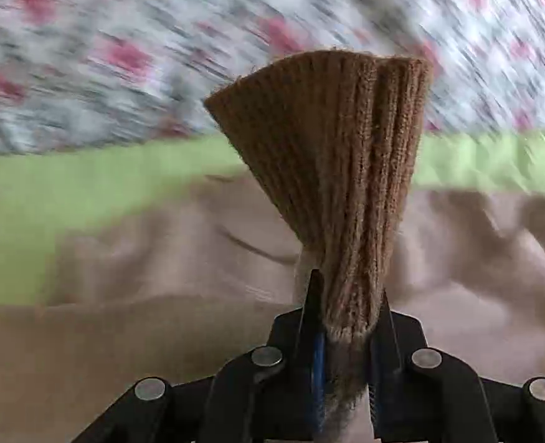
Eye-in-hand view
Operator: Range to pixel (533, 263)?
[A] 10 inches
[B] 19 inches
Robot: A
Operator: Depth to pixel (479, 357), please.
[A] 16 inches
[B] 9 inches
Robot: B
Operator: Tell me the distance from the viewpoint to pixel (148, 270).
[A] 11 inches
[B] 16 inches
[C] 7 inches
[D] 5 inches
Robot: A
